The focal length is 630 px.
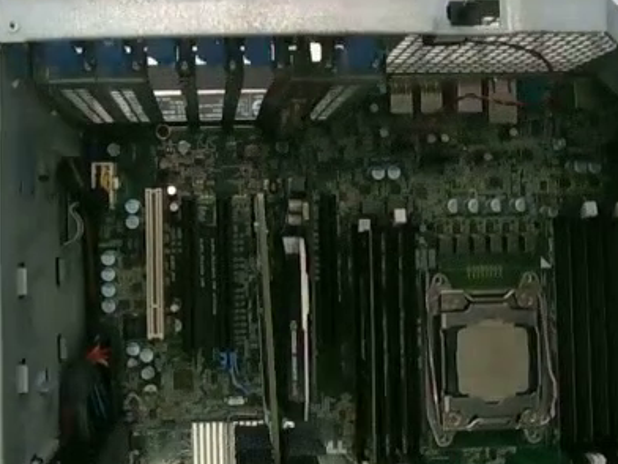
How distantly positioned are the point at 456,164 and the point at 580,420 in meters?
0.171

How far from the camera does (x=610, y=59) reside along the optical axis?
0.329 m

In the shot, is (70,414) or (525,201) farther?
(525,201)

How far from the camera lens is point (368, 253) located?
378 millimetres

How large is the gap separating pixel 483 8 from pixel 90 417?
24.8cm

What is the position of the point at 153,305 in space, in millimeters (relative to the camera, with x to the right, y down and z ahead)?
(-88, 41, 347)

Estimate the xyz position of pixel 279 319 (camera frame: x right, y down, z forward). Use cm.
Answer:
(-1.8, 5.1, 36.6)

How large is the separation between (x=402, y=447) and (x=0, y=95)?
295 millimetres

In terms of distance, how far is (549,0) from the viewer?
238 millimetres

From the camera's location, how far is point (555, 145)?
0.399 m

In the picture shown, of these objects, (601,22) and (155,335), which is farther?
(155,335)

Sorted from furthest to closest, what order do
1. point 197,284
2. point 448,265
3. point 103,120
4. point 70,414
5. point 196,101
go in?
1. point 448,265
2. point 197,284
3. point 103,120
4. point 196,101
5. point 70,414

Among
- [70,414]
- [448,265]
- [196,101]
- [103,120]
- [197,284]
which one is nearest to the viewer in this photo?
[70,414]

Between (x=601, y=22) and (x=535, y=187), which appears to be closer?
(x=601, y=22)

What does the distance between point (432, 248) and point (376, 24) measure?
0.187 meters

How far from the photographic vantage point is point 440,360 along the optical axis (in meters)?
0.382

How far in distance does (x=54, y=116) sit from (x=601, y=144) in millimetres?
323

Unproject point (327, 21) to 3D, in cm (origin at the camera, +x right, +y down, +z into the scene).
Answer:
(0.6, -7.6, 22.5)

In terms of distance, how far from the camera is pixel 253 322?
0.369 metres

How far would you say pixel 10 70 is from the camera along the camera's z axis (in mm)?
222

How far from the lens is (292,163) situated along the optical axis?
375mm

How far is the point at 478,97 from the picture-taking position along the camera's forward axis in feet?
1.189

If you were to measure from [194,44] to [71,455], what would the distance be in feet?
0.607
